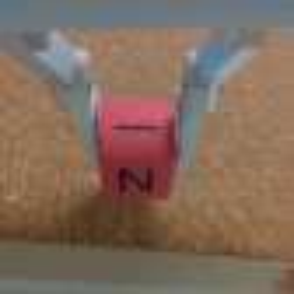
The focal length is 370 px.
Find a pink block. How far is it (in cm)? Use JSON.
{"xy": [138, 152], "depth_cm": 18.9}
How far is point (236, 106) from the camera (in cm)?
32.3
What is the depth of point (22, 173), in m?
0.216
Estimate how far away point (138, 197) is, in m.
0.225
